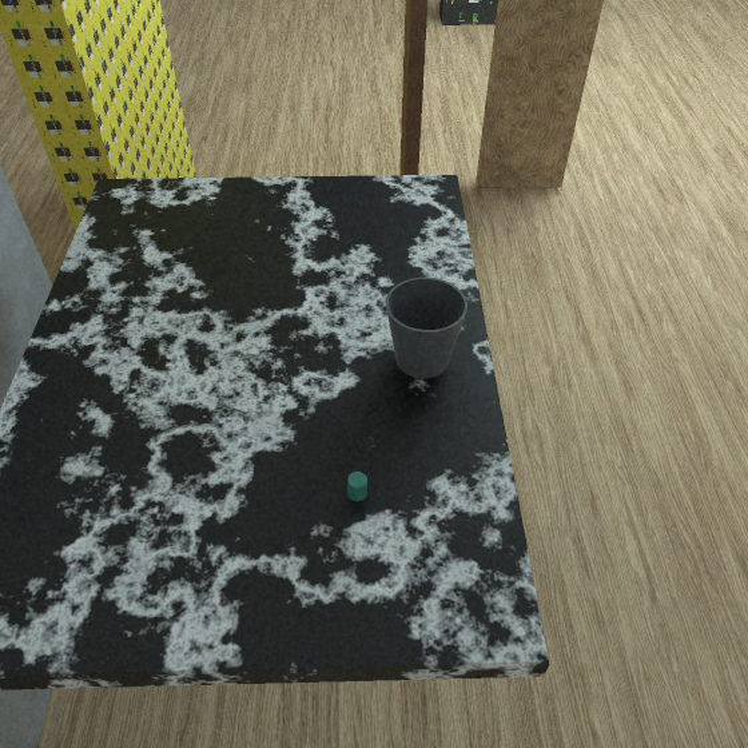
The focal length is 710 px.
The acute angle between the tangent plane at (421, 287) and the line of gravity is 9 degrees.
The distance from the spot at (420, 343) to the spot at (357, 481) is 15.8cm.
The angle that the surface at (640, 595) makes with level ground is 0 degrees.
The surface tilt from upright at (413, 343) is 9 degrees.
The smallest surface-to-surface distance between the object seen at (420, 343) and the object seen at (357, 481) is 14.5cm.
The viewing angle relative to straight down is 42 degrees.
